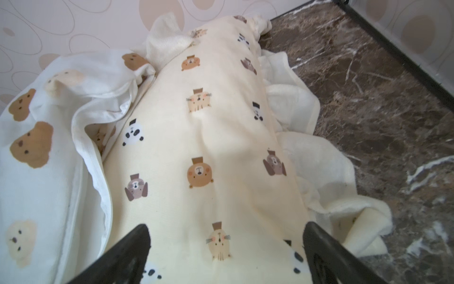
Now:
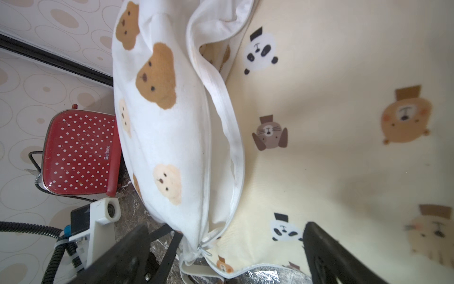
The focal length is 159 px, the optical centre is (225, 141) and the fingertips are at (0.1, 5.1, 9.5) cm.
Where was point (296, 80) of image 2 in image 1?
[152, 151]
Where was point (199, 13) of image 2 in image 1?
[87, 106]
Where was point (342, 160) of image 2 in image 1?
[174, 201]
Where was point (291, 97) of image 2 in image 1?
[149, 161]
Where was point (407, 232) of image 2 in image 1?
[208, 244]
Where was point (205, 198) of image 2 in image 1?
[63, 255]
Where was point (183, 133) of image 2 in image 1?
[49, 188]
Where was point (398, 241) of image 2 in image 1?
[205, 252]
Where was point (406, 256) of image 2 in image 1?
[210, 262]
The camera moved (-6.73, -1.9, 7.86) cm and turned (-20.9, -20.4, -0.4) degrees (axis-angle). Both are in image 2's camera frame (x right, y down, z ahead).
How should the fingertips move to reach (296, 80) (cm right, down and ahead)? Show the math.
Match in image 1: (152, 151)
Lens distortion: small
With the camera's turn undone = (152, 151) rotated by (20.9, 20.4, 0.4) degrees = (212, 92)
Parallax in x = 212 - 296 = -84 px
Pixels from centre = 212 - 225 = -13 px
Depth = (focal length * move right - pixels from centre * move ahead) / parallax = (159 * (-6.73) - (-13) * 7.86) / (-84) = (-1070.07 - (-102.18)) / (-84) = -967.89 / (-84) = 11.5 cm
Right of the camera ≈ 5.2 cm
Down from the camera ≈ -4.1 cm
Offset = (right, down, depth) - fingertips = (5.2, -4.1, 11.5) - (0.1, 5.1, 9.5) = (5.1, -9.2, 2.0) cm
Would closing now pinch that exact spot? no
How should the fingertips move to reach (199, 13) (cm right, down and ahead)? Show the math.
Match in image 1: (87, 106)
Lens distortion: small
With the camera's turn undone = (87, 106) rotated by (20.9, 20.4, 0.4) degrees = (154, 51)
Parallax in x = 154 - 199 = -45 px
Pixels from centre = 154 - 225 = -71 px
Depth = (focal length * move right - pixels from centre * move ahead) / parallax = (159 * (-6.73) - (-71) * 7.86) / (-45) = (-1070.07 - (-558.06)) / (-45) = -512.01 / (-45) = 11.4 cm
Right of the camera ≈ -1.9 cm
Down from the camera ≈ -8.6 cm
Offset = (right, down, depth) - fingertips = (-1.9, -8.6, 11.4) - (0.1, 5.1, 9.5) = (-2.0, -13.7, 1.9) cm
Would closing now pinch that exact spot? no
